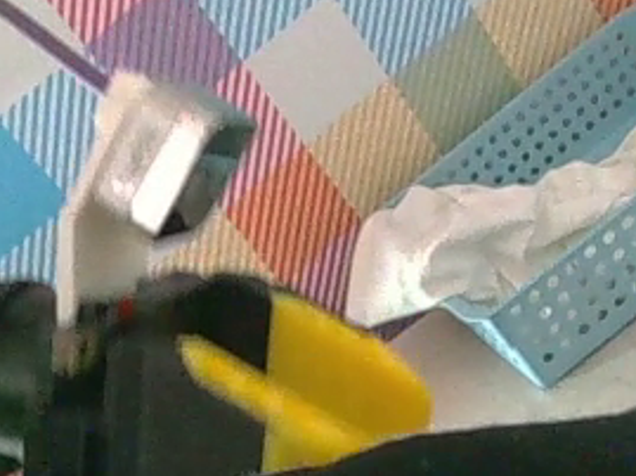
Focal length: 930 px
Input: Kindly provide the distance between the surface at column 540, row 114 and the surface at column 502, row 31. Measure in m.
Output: 0.075 m
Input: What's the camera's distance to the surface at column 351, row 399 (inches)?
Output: 12.1 in
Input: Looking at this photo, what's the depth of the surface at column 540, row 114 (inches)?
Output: 31.0 in
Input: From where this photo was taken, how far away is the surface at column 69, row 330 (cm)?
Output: 25.7 cm
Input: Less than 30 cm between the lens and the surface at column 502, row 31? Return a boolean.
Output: false
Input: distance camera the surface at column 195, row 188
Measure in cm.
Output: 27.0 cm
